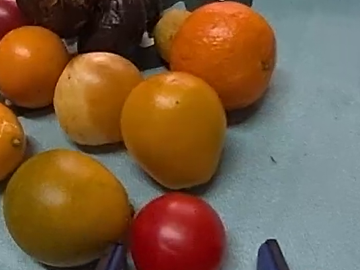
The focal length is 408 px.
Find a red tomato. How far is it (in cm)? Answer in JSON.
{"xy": [178, 242], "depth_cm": 11.3}
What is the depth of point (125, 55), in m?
0.183
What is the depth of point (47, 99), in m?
0.172
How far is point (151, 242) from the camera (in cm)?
11.4
